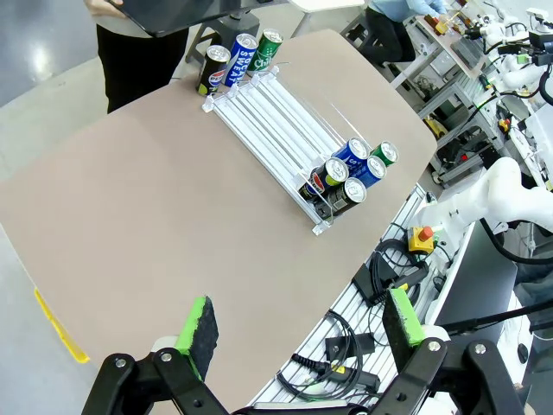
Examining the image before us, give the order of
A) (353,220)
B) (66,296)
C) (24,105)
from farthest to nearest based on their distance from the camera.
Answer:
(24,105) > (353,220) > (66,296)

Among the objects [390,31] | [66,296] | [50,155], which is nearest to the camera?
[66,296]

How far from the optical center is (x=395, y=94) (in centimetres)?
102.4

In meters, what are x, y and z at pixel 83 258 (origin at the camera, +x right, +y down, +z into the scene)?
(-0.325, 0.080, 0.454)

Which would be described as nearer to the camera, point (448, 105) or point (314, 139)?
point (314, 139)

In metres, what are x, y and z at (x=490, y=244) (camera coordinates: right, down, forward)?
(0.876, 0.135, 1.067)

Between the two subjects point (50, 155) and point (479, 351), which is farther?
point (50, 155)

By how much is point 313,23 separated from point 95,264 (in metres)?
3.009

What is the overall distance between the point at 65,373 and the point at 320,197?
1.269 m

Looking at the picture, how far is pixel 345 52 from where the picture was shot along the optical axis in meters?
0.997

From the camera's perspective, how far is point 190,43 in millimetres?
1867

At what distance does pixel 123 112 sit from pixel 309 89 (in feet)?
1.644

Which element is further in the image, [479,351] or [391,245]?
[391,245]

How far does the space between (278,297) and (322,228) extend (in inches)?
6.99

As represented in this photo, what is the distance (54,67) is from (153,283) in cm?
178.3

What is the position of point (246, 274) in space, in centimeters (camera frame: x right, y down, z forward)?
(-5.5, 11.7, 56.8)

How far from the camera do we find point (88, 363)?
41.13 inches

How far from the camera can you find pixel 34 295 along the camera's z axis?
102.1 centimetres

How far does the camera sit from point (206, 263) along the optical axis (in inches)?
21.39

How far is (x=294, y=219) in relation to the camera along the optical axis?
0.653 m

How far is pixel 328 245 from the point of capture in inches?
26.17

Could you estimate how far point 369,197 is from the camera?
76.9 centimetres

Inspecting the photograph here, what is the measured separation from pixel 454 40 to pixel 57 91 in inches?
106.70
